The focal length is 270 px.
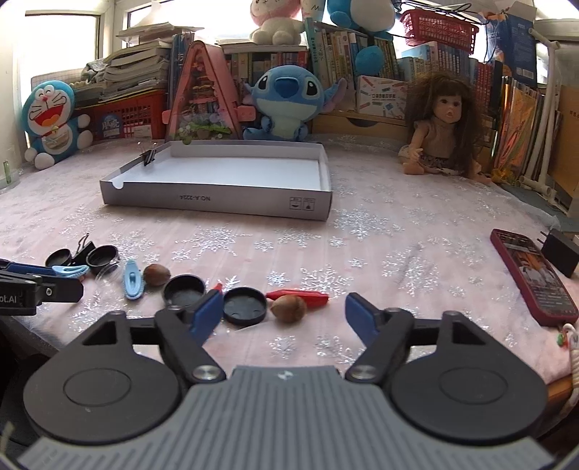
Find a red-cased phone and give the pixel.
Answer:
(534,278)

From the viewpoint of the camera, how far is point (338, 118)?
595mm

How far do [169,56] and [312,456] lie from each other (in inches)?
30.85

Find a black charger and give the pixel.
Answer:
[559,253]

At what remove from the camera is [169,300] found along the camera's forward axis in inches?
7.16

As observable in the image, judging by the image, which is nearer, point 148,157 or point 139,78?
point 148,157

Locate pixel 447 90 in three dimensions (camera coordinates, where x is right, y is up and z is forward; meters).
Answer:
(0.327, 0.283, 0.422)

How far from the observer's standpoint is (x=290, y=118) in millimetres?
515

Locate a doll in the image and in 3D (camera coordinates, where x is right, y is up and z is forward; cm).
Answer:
(445,127), at (33.9, 21.9, 47.2)

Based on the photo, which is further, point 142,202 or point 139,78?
point 139,78

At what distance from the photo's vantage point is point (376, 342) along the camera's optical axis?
70mm

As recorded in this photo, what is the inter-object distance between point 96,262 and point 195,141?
13.94 inches

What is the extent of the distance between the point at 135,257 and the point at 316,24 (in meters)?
0.667

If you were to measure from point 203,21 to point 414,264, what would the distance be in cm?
87.3

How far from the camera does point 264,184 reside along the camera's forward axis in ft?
1.237

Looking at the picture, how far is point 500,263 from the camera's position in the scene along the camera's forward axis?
9.39 inches

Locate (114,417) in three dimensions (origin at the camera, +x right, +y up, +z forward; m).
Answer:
(-0.034, -0.037, 0.035)

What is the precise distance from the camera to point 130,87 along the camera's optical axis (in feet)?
1.823

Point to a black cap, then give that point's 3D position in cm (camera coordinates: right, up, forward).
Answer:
(245, 306), at (-2.9, -5.5, 18.8)

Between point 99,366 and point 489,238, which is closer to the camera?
point 99,366

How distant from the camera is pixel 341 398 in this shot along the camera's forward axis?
0.048m
